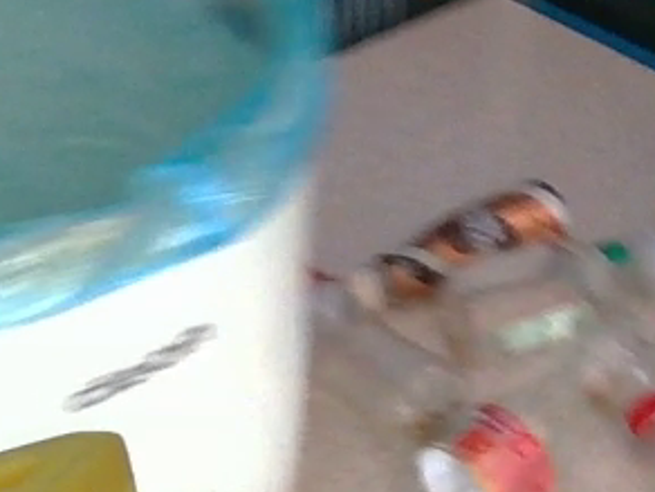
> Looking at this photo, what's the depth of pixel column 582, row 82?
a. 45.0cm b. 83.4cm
b. 83.4cm
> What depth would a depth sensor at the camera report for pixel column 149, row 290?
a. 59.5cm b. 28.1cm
b. 28.1cm
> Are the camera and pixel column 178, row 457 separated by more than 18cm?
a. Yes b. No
a. Yes
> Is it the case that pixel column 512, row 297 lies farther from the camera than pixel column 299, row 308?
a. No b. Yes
b. Yes
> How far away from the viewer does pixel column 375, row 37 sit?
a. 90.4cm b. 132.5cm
a. 90.4cm
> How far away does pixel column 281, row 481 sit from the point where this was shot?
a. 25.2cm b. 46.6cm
b. 46.6cm
